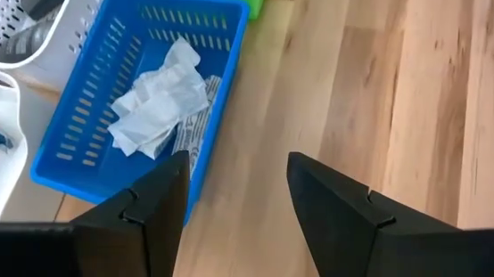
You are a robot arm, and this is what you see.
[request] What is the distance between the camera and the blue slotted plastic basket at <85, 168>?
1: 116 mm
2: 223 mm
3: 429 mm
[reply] 2
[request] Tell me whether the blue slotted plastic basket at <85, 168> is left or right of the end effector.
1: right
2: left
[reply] 2
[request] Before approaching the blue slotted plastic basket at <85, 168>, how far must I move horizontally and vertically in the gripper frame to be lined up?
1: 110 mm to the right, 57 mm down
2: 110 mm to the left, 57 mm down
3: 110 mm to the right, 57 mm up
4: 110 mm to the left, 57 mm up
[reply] 2
